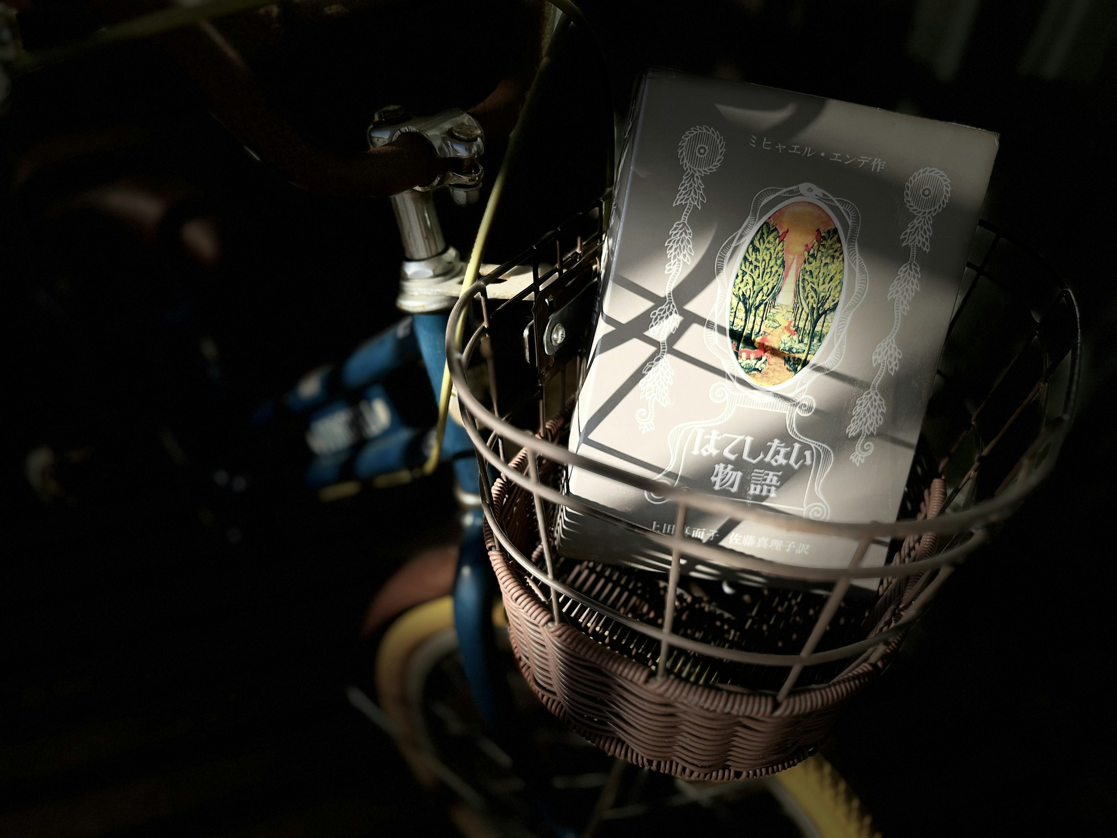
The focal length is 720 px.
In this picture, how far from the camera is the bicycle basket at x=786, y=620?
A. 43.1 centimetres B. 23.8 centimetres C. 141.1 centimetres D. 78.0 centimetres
A. 43.1 centimetres
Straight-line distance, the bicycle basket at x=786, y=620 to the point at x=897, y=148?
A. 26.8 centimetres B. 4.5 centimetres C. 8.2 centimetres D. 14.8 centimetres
A. 26.8 centimetres
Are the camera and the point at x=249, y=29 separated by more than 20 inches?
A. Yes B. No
B. No
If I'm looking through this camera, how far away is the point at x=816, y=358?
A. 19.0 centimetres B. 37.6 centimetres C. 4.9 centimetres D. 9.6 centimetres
B. 37.6 centimetres
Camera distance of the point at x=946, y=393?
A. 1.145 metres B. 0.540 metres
B. 0.540 metres
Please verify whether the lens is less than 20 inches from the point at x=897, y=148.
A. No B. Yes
B. Yes
